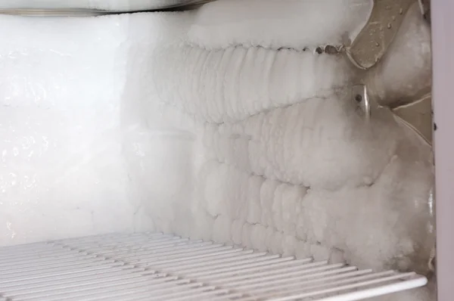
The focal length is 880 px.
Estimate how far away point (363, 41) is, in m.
0.803
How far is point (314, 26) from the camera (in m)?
0.852
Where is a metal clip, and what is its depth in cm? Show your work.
Pixel: (362, 100)
Opposite edges: (356, 85), (368, 119)
Apparent size = sqrt((368 - 356)^2 + (119 - 85)^2) = 36 px
Actual size: about 3.3 cm
Distance = focal length * actual size / apparent size = 880 * 3.3 / 36 = 80.7 cm
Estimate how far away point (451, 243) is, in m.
0.715
